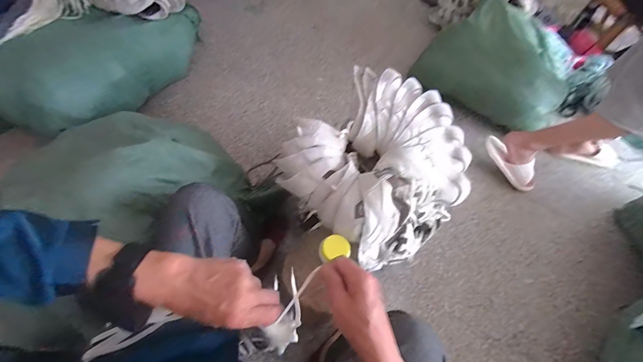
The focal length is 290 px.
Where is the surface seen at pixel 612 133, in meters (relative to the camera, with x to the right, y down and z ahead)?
(0.914, -0.151, 0.909)

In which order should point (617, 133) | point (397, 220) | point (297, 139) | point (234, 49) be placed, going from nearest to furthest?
point (397, 220)
point (297, 139)
point (617, 133)
point (234, 49)

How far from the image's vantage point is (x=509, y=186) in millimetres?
1183

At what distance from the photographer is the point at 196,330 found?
48.8cm

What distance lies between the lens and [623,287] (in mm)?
996

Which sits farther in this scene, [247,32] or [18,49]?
[247,32]

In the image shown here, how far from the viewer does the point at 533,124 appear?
120.2 cm

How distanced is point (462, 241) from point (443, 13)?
1298 mm

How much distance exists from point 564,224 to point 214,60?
5.452 feet

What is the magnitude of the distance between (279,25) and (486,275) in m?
1.552

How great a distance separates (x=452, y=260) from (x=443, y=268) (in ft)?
0.176

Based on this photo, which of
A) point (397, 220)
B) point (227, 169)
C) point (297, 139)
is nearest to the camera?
point (397, 220)

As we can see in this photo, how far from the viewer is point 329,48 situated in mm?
1524

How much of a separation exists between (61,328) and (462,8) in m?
1.996

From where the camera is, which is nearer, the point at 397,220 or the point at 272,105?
the point at 397,220

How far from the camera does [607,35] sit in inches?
61.18

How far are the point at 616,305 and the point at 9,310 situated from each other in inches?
64.32

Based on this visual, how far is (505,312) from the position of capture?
937mm

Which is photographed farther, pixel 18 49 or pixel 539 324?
pixel 18 49

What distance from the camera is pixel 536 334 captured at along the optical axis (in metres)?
0.901

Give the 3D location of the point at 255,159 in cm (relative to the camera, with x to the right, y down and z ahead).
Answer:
(-26.1, -8.4, 115.3)

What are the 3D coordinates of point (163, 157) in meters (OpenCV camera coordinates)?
(-0.382, -0.057, 0.700)

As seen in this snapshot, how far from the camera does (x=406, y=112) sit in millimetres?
718
